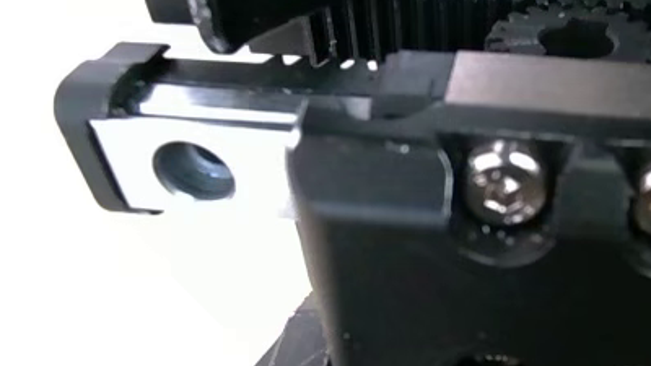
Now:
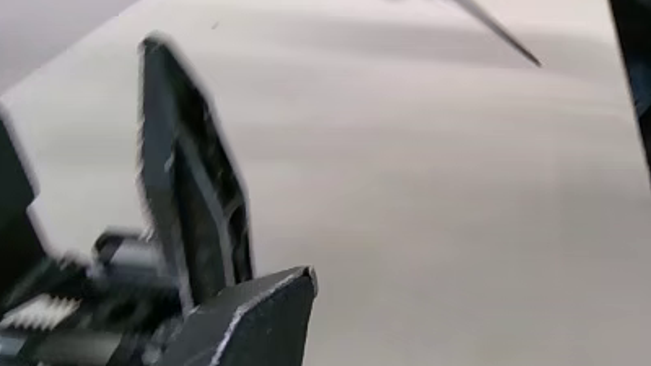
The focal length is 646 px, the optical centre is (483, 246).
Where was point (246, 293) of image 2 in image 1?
on the gripper
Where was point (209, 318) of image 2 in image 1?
on the gripper
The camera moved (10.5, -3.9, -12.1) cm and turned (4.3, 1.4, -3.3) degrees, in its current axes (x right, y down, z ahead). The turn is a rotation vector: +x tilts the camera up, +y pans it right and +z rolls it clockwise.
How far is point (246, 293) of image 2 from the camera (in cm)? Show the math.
In image 1: it moves with the camera, so can't triangulate
Depth by eye ≈ 8.2 cm
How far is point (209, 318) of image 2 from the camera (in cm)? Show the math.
In image 1: it moves with the camera, so can't triangulate
Depth by eye ≈ 7.4 cm
